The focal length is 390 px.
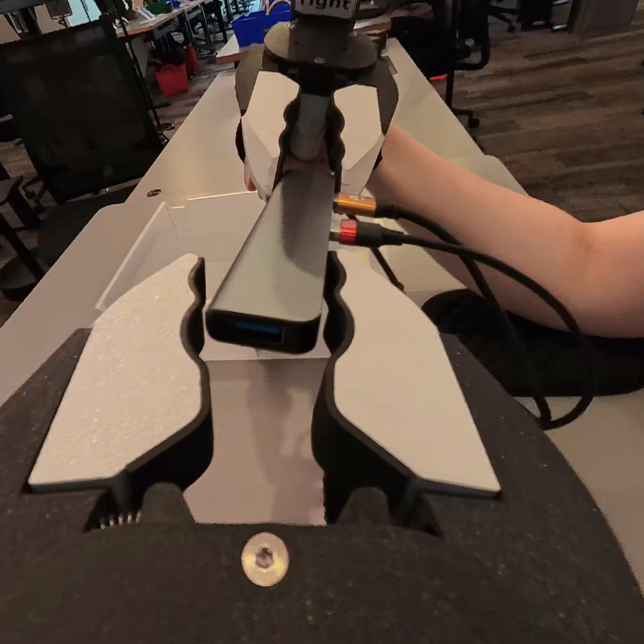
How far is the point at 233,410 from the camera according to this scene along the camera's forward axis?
39.1 centimetres

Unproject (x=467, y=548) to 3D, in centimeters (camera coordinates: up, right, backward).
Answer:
(-3.0, 1.9, -6.1)

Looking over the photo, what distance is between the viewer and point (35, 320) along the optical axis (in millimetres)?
515

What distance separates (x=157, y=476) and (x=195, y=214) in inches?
19.79

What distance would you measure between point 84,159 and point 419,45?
5.246 ft

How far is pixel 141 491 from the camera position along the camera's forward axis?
0.211 feet

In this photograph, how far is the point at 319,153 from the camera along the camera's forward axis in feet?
0.91

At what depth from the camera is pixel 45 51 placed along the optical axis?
3.741 feet

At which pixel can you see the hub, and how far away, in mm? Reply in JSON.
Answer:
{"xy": [278, 260], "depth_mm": 114}

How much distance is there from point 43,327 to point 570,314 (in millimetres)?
610

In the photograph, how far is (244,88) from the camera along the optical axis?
0.689ft

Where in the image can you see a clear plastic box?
(156, 240)

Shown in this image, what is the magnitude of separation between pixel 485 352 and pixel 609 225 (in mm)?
146

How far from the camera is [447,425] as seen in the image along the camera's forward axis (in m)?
0.08

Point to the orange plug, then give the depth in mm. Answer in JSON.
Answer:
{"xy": [355, 204], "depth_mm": 175}

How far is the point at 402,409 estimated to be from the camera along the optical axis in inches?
3.10

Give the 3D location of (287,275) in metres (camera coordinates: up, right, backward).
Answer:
(0.013, -0.011, -0.107)
